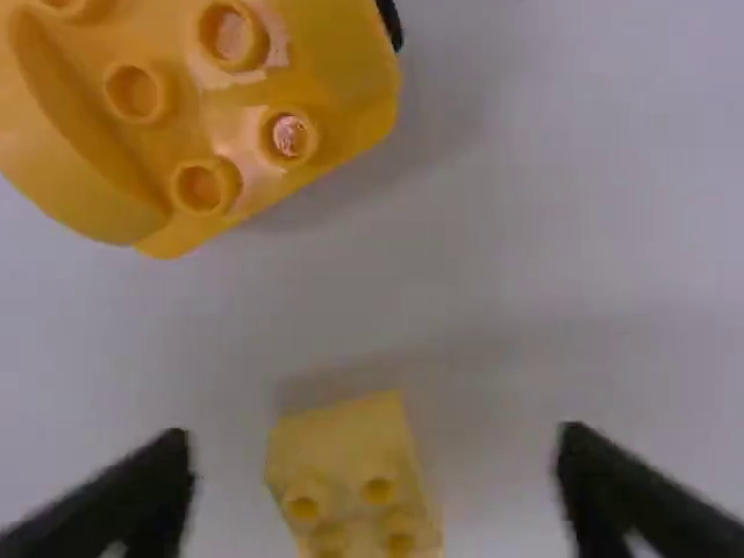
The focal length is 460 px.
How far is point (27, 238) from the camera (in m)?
0.096
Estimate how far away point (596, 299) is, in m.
0.103
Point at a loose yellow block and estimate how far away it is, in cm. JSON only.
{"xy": [348, 448], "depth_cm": 9.6}
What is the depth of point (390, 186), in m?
0.093
